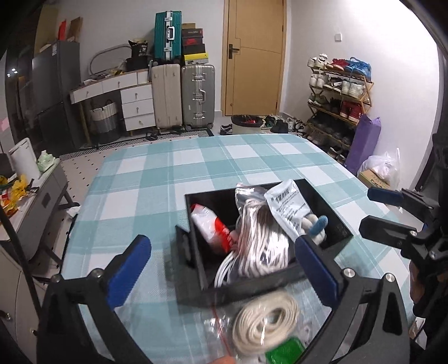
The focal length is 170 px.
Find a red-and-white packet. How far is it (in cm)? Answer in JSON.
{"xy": [215, 233], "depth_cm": 17.6}
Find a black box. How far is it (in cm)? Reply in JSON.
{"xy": [199, 48], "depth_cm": 137.3}
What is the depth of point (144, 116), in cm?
157.8
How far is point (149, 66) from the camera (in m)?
1.303
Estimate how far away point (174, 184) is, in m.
0.335
